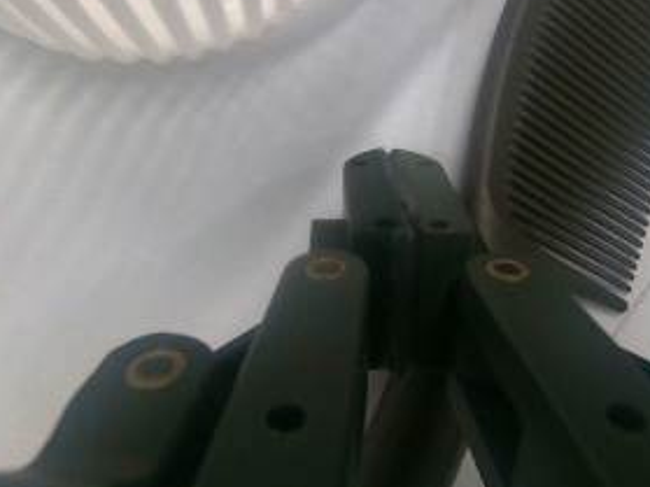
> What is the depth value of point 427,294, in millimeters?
81 millimeters
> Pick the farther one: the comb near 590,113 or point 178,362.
The comb near 590,113
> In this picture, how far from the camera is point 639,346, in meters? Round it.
0.11 meters
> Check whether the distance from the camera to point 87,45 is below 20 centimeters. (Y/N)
Y
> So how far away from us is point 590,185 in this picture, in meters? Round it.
0.11 meters
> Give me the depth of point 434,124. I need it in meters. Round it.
0.11 meters
